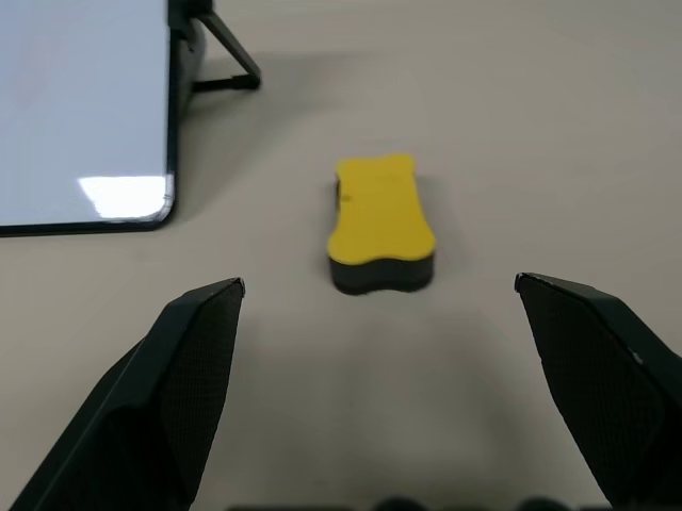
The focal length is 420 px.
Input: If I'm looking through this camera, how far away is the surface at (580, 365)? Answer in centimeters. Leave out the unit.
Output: 8
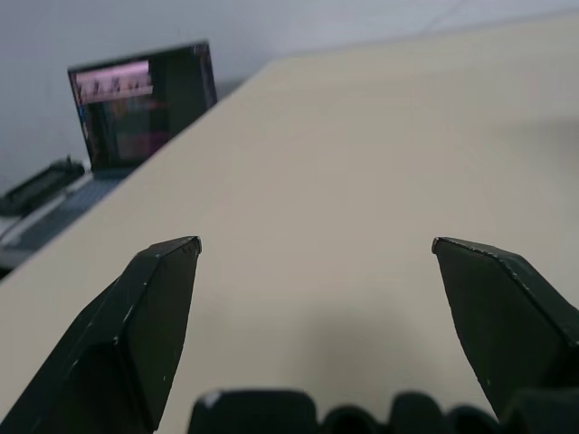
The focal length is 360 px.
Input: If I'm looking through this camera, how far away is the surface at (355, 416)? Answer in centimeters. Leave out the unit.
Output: 6
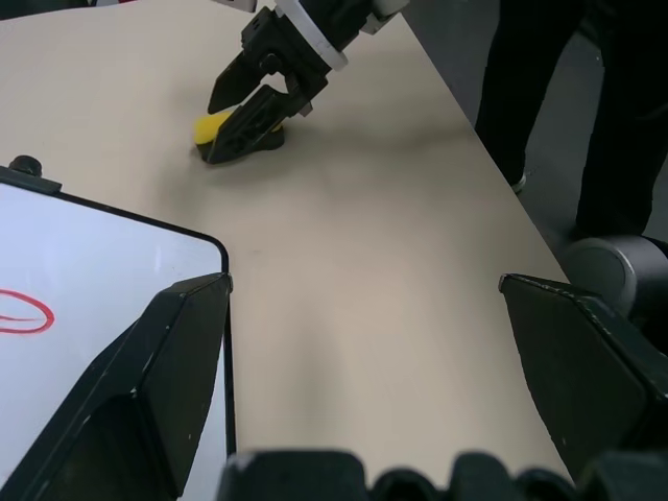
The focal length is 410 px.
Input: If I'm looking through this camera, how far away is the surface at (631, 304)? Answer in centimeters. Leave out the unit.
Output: 31
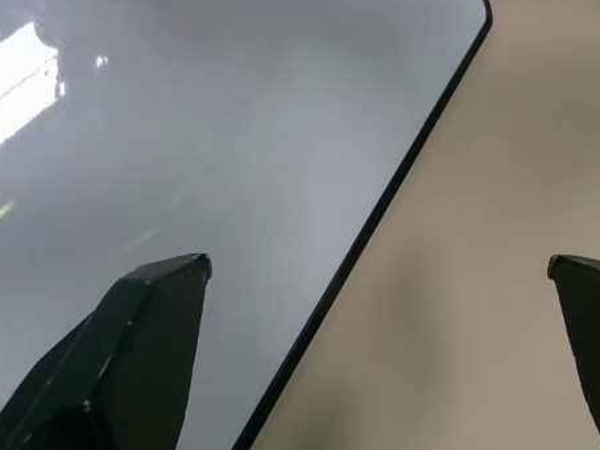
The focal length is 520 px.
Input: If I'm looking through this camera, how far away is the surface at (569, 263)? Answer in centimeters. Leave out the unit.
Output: 10
